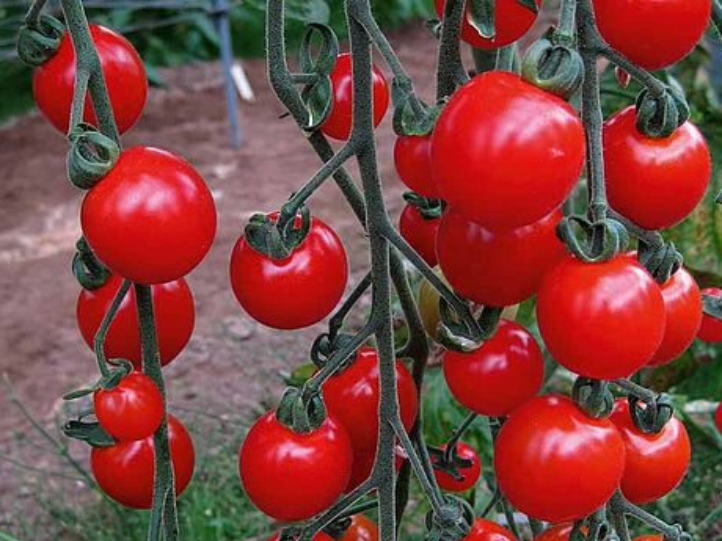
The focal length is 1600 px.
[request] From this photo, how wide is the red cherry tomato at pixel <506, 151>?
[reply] 0.031 m
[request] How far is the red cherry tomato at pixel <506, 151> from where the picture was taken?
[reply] 0.310 m
